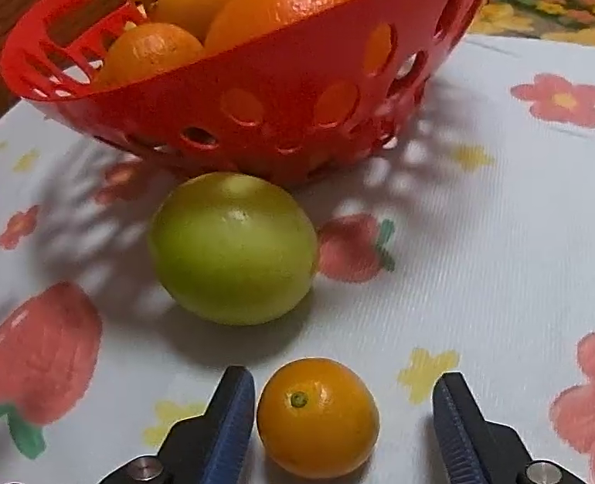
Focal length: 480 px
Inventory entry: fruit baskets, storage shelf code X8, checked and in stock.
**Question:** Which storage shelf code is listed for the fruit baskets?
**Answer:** The fruit baskets are listed under shelf code X8.

**Question:** Depth to the green fruit at x=233, y=247, please. Reply in plain English.
**Answer:** In this image, the depth of the green fruit at x=233, y=247 is roughly 0.134 m.

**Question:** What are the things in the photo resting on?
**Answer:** They are resting on a white cloth or covering printed with flowers and fruit.

**Question:** distance camera the surface at x=272, y=108
Reply in plain English.
**Answer:** From the viewpoint of this photo, the surface at x=272, y=108 is 0.135 m away.

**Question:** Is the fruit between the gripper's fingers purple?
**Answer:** No, it's orange.

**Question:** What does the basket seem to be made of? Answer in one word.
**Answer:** Plastic

